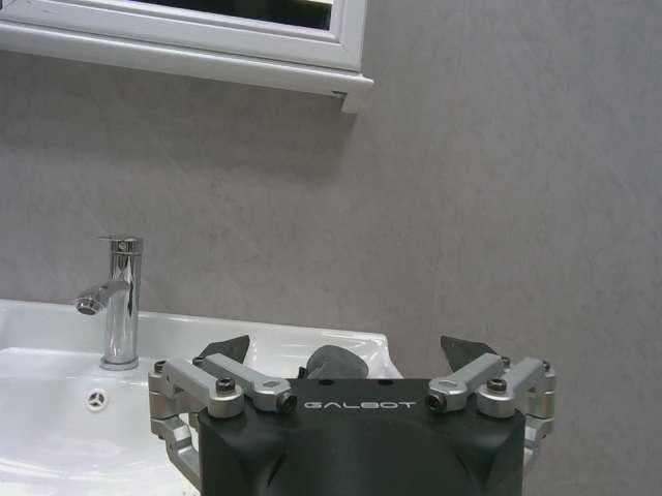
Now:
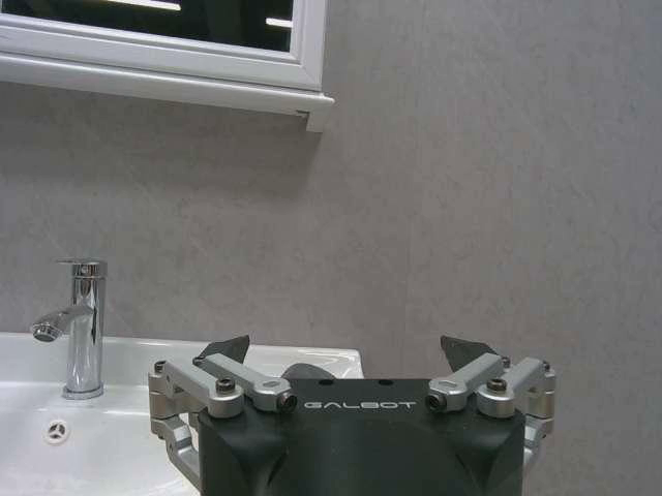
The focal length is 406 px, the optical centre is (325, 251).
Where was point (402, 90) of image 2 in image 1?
[441, 71]
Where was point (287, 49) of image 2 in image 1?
[326, 26]
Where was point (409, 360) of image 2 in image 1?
[435, 346]
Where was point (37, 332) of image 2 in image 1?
[80, 305]
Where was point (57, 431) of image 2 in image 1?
[97, 399]
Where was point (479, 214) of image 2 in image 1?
[514, 202]
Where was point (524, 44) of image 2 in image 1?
[573, 24]
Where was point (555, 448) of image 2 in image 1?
[579, 440]
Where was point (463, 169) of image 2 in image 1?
[500, 156]
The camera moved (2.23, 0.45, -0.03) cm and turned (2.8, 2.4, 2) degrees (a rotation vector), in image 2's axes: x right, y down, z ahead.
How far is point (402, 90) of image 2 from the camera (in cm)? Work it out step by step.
Same point in image 1: (441, 71)
Lens distortion: small
With the camera's turn undone = (441, 71) rotated by (-2.8, -2.4, -2) degrees = (415, 93)
Shift in x = 415 - 402 = 13 px
Pixels from centre = 415 - 325 = 90 px
Depth = (focal length × move right - pixels from centre × move ahead) / shift = (406 × 2.23 - 90 × (-0.03)) / 13 = (905.38 - (-2.7)) / 13 = 908.08 / 13 = 69.9 cm
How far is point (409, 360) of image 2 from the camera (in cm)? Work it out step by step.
Same point in image 1: (435, 346)
Lens distortion: small
With the camera's turn undone = (435, 346) rotated by (-2.8, -2.4, -2) degrees = (422, 362)
Shift in x = 422 - 409 = 13 px
Pixels from centre = 422 - 325 = 97 px
Depth = (focal length × move right - pixels from centre × move ahead) / shift = (406 × 2.23 - 97 × (-0.03)) / 13 = (905.38 - (-2.91)) / 13 = 908.29 / 13 = 69.9 cm
